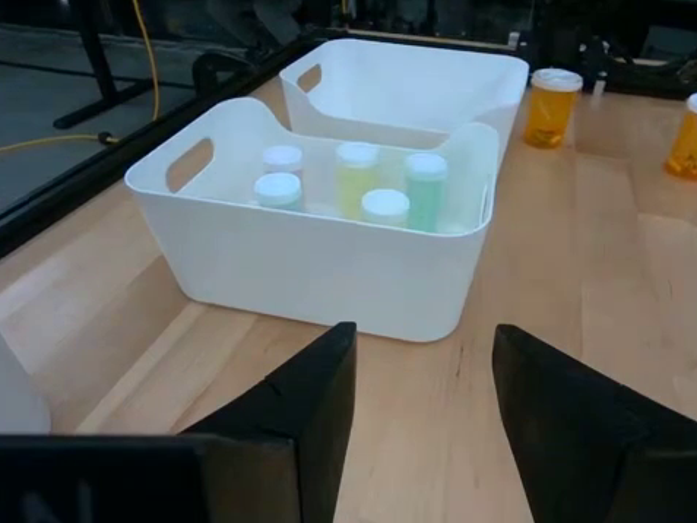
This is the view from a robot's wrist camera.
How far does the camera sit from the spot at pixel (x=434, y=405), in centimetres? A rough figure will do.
I'd say 23 cm.
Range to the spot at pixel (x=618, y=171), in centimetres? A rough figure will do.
The spot at pixel (x=618, y=171) sits about 42 cm away.
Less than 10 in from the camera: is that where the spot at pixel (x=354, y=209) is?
No.
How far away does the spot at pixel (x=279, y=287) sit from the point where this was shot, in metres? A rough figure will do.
I'd estimate 0.26 m.
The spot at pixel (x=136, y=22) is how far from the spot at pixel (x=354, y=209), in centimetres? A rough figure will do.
~375 cm
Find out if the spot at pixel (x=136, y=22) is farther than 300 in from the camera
No.
